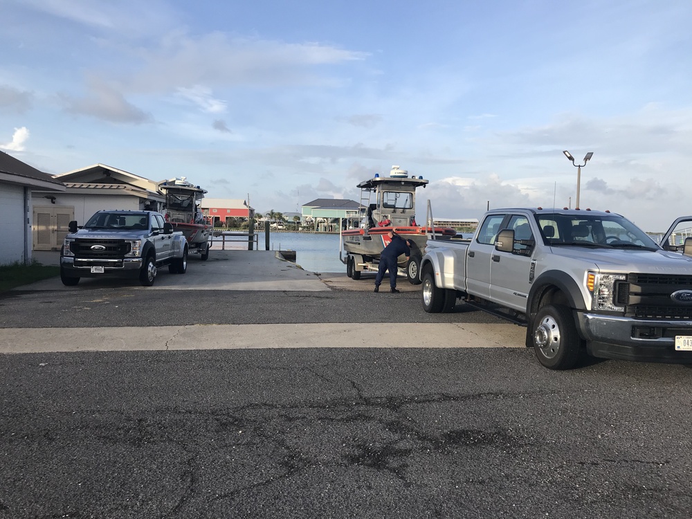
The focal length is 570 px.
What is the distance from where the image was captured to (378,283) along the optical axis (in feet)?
46.8

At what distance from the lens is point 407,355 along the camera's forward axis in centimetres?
709

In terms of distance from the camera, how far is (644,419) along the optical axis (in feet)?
16.3

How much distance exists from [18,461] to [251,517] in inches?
73.1

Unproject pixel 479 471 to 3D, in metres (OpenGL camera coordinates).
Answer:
(0.92, -1.45, -3.88)

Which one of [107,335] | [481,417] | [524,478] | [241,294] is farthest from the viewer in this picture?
[241,294]

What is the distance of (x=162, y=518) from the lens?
3.22m

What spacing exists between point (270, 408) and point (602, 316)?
136 inches

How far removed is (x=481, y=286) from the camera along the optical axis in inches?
339

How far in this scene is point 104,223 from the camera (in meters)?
15.1

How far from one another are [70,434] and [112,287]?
10150 millimetres

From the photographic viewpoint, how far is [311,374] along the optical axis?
6168 mm

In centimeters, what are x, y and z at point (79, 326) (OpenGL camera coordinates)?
(-407, -102, -862)

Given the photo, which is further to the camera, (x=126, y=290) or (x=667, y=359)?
(x=126, y=290)

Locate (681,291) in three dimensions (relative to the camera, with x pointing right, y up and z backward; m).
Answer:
(3.42, -0.33, -5.75)

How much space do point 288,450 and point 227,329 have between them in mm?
4628

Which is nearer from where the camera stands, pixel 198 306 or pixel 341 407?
pixel 341 407

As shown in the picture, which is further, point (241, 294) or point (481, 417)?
point (241, 294)

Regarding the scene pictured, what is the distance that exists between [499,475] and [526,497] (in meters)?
0.31

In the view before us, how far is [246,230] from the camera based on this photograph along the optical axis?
209ft

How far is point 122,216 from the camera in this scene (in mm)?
15305

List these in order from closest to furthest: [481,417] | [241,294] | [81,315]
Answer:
[481,417], [81,315], [241,294]

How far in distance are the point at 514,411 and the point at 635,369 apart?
2.37 meters
